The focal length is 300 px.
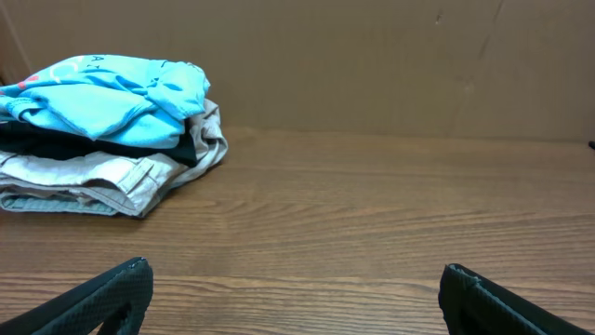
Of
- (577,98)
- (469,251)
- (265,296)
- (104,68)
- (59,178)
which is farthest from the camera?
(577,98)

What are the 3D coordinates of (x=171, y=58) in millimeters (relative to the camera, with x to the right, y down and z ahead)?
(-226, -195, 532)

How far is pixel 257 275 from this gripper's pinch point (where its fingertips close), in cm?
22.0

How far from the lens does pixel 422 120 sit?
615mm

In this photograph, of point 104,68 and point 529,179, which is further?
point 529,179

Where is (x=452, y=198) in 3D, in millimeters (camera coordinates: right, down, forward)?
(224, 45, 439)

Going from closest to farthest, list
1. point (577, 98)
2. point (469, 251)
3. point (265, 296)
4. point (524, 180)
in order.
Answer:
point (265, 296), point (469, 251), point (524, 180), point (577, 98)

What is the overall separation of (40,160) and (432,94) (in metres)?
0.614

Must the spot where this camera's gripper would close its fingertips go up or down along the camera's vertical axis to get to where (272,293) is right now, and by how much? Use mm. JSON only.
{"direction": "down", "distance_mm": 84}

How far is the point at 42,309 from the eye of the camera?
0.203 feet

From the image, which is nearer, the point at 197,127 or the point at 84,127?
the point at 84,127

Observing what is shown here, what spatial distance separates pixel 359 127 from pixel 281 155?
195 mm

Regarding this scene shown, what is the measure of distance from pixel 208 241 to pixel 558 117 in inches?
28.62

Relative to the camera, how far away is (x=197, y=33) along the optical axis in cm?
51.0

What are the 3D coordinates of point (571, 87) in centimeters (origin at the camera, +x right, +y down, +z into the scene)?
(53.5, -15.9, 58.7)

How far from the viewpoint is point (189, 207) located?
15.05 inches

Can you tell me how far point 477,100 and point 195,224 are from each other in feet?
1.866

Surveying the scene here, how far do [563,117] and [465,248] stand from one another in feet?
1.616

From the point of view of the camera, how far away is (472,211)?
415 mm

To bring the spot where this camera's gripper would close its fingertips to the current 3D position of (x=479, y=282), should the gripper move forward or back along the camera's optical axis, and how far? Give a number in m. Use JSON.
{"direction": "back", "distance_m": 0.018}

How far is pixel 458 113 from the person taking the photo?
1.995 ft

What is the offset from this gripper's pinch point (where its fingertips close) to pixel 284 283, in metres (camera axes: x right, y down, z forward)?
(-0.013, 0.078, 0.198)

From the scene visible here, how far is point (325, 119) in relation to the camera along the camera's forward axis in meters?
0.609

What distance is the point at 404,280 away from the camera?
0.306 m

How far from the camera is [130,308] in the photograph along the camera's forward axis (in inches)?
3.34

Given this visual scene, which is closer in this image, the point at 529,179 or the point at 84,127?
the point at 84,127

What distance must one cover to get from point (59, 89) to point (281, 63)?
1.097 feet
